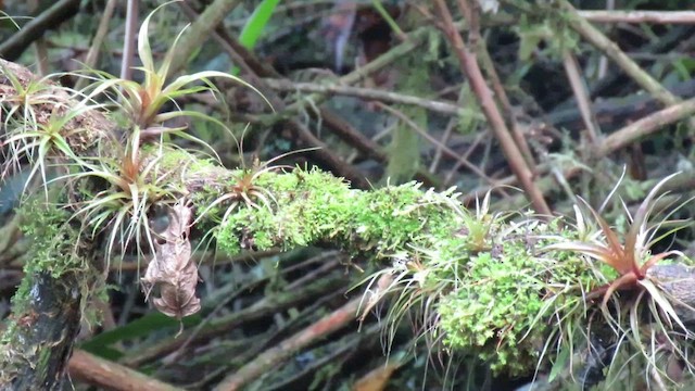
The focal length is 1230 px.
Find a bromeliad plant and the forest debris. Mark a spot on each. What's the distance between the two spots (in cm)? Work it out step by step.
Bromeliad plant: pixel (633, 279), depth ≈ 105.5 cm
Forest debris: pixel (174, 266), depth ≈ 114.7 cm
Gap in the image plane ≈ 40.8 cm
Depth gap = 114.7 − 105.5 = 9.2 cm
Total distance = √(gap in the image plane² + depth gap²) = √(40.8² + 9.2²) = 41.8 cm
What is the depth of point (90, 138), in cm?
122.1
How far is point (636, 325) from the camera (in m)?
1.056
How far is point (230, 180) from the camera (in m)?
1.199
